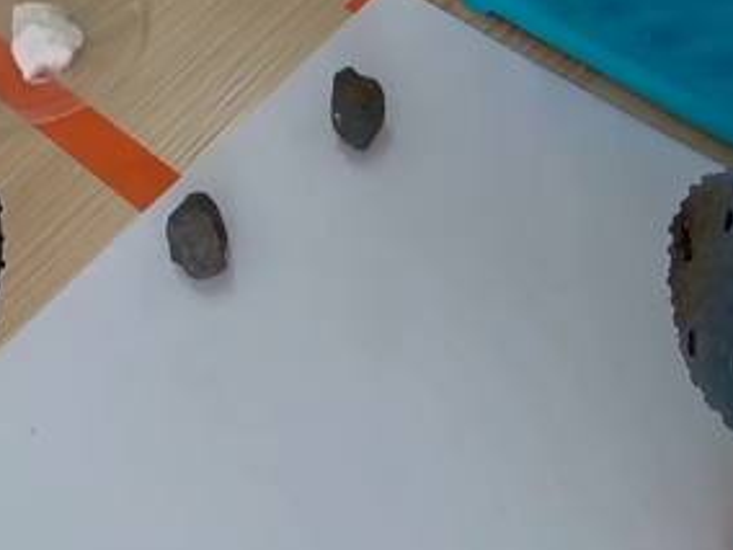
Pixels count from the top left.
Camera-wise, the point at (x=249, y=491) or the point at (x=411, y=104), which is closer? The point at (x=249, y=491).
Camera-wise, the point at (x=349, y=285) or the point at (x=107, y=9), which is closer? The point at (x=349, y=285).
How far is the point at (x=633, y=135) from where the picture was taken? 14.3 inches.
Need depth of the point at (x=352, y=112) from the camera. 13.8 inches.
